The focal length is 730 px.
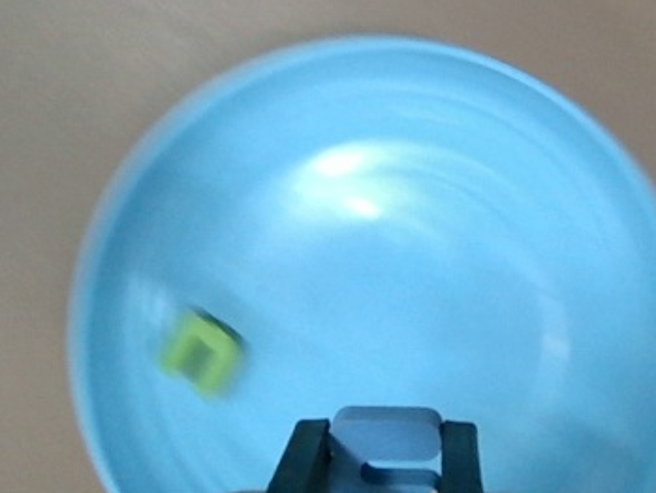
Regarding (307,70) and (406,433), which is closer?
(406,433)

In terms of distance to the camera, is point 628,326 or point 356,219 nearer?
point 628,326

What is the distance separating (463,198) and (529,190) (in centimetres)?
2.2

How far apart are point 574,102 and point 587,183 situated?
0.104ft

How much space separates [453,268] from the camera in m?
0.246

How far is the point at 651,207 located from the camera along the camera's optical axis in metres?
0.214

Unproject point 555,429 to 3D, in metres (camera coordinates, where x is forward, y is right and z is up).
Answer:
(0.242, 0.077, -0.062)

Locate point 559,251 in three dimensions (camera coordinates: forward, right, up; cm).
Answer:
(23.7, 7.8, -0.2)

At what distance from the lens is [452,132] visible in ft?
0.781

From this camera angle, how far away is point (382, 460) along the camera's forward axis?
14.9cm

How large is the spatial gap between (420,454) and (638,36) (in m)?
0.167

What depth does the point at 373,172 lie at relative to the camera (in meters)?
0.249

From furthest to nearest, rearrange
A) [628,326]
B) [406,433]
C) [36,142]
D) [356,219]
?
1. [36,142]
2. [356,219]
3. [628,326]
4. [406,433]

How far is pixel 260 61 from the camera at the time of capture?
0.257 meters

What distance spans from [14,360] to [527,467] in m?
0.187

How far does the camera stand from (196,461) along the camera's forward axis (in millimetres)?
263

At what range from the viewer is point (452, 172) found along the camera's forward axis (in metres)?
0.243

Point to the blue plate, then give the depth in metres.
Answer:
(463, 245), 0.245 metres
